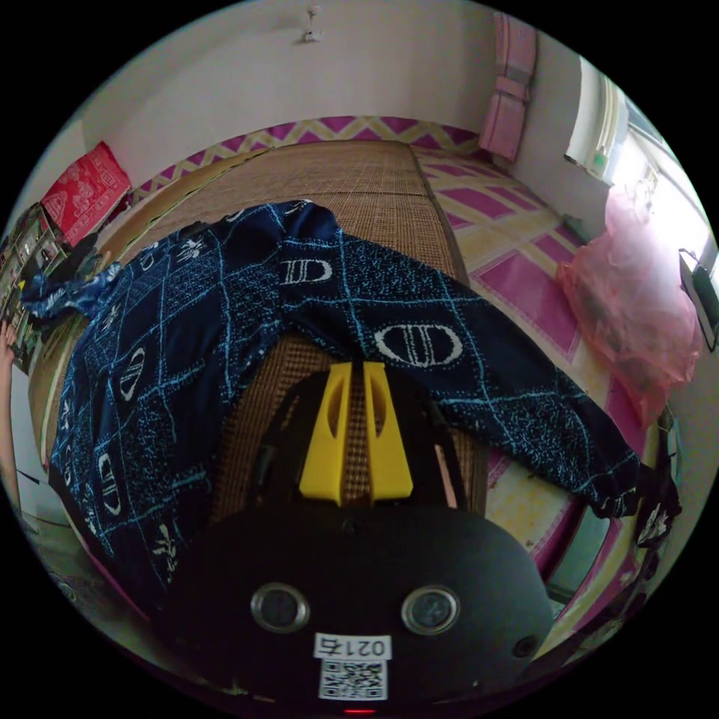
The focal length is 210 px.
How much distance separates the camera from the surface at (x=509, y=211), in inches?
16.1
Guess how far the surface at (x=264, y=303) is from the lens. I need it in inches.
8.7
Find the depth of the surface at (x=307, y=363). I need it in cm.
20.1
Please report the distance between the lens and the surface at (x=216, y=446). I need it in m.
0.152
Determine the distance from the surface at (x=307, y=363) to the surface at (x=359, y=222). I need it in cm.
27.1
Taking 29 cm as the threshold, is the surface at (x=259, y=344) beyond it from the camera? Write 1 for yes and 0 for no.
0
